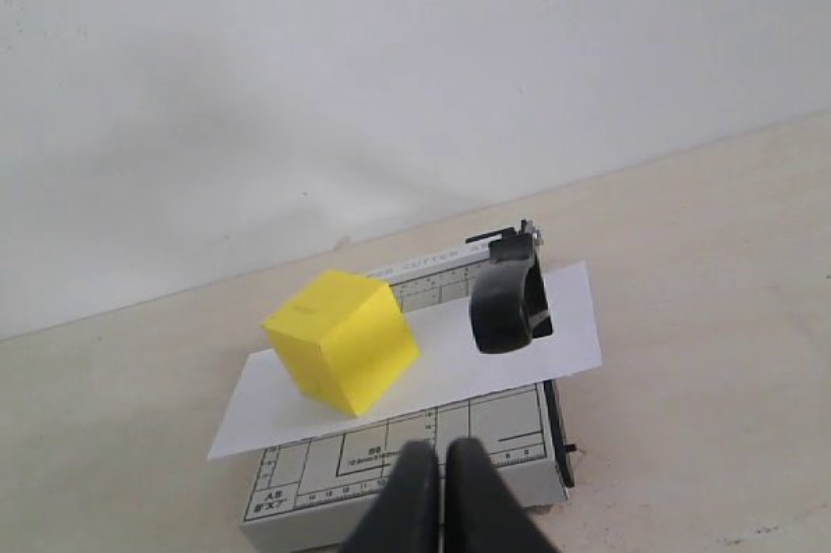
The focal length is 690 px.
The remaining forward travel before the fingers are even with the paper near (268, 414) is 29.3cm.
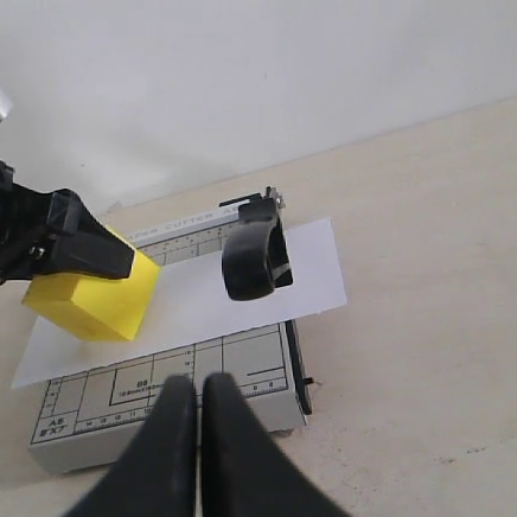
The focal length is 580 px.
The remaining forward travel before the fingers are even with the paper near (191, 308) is 29.4cm.
